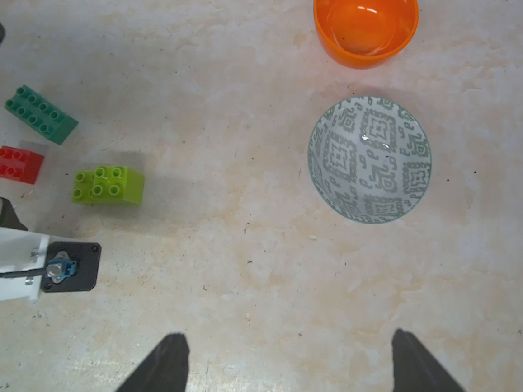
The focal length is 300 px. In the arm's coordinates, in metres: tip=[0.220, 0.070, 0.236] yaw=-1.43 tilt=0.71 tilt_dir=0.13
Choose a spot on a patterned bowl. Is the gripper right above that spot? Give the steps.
Patterned bowl: at (368, 156)
Going straight down, the gripper lands at: (291, 277)
Gap right in the image ~ 0.079 m
Gap up in the image ~ 0.113 m
Image right, in the arm's axes = (cos(yaw), sin(yaw)) = (cos(-1.43), sin(-1.43)) = (0.140, -0.990)
Image up, in the arm's axes = (-sin(yaw), cos(yaw)) = (0.990, 0.140)
Move = gap right * image right + gap up * image up = 0.079 * (0.140, -0.990) + 0.113 * (0.990, 0.140) = (0.123, -0.062) m
Goal = tip + move = (0.220, 0.070) + (0.123, -0.062) = (0.343, 0.008) m
Distance to move = sqrt(0.123**2 + (-0.062)**2) = 0.138 m
Lined up (within 0.02 m)? 0.138 >= 0.02, so no
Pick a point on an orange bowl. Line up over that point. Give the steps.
Orange bowl: at (365, 6)
Going straight down, the gripper lands at: (291, 277)
Gap right in the image ~ 0.080 m
Gap up in the image ~ 0.273 m
Image right, in the arm's axes = (cos(yaw), sin(yaw)) = (cos(-1.43), sin(-1.43)) = (0.140, -0.990)
Image up, in the arm's axes = (-sin(yaw), cos(yaw)) = (0.990, 0.140)
Move = gap right * image right + gap up * image up = 0.080 * (0.140, -0.990) + 0.273 * (0.990, 0.140) = (0.281, -0.041) m
Goal = tip + move = (0.220, 0.070) + (0.281, -0.041) = (0.501, 0.029) m
Distance to move = sqrt(0.281**2 + (-0.041)**2) = 0.284 m
Lined up before moving (within 0.02 m)? 0.284 >= 0.02, so no
